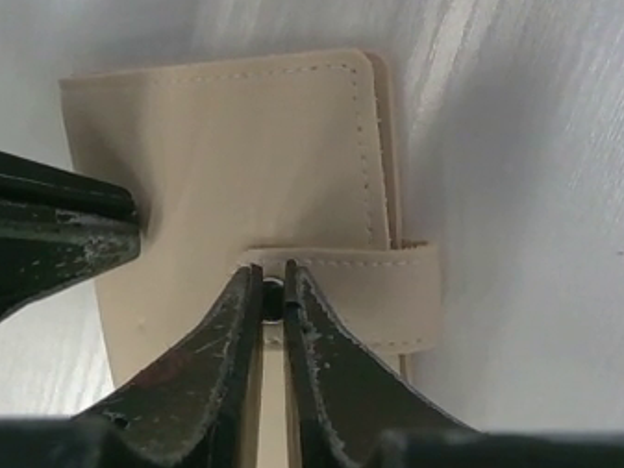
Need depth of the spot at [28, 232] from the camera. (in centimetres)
Approximately 14 cm

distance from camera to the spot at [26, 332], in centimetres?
Approximately 21 cm

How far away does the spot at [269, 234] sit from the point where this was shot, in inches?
Approximately 6 in

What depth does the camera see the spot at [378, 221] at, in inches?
Approximately 6 in

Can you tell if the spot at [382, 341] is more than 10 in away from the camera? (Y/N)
N

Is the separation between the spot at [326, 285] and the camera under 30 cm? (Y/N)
Y

